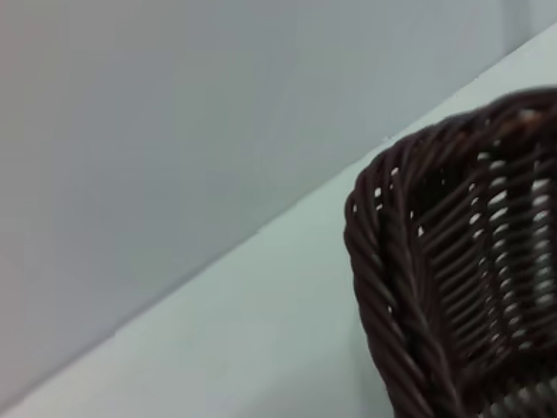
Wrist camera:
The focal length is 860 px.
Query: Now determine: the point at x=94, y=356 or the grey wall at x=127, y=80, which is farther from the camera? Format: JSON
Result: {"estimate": "point at x=94, y=356"}
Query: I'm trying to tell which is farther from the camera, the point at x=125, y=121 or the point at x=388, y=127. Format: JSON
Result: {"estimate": "point at x=388, y=127"}
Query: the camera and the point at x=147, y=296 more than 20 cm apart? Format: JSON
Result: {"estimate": true}
